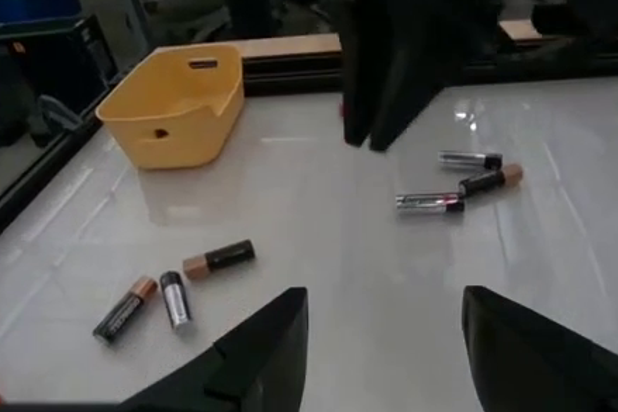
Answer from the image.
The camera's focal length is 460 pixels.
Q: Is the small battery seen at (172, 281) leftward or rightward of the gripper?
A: Left
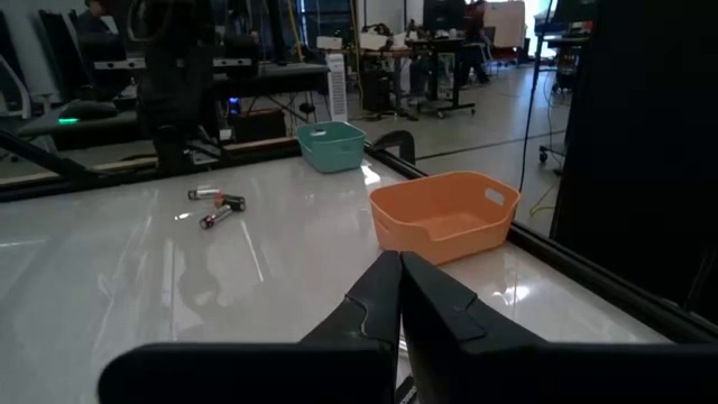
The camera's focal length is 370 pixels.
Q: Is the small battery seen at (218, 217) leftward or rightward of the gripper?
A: Left
